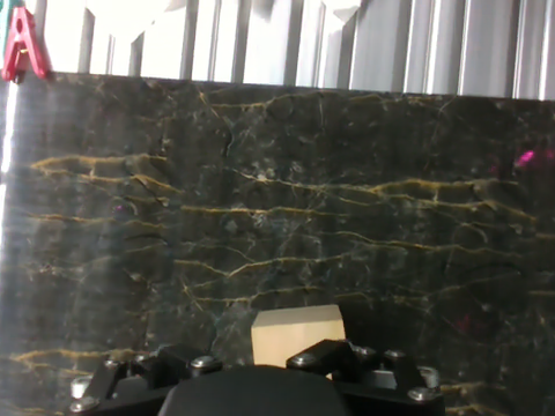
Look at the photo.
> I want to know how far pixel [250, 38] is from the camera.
Pixel [250, 38] sits about 38.9 cm away.
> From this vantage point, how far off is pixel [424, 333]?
37.6 cm from the camera.
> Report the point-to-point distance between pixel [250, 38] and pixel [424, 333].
Approximately 24.9 cm.
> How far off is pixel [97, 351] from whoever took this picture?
About 38.8 cm from the camera.
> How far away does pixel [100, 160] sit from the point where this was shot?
Close to 39.1 cm.
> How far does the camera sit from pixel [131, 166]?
39.0 cm, roughly.
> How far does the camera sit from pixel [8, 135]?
It's roughly 39.5 cm from the lens.
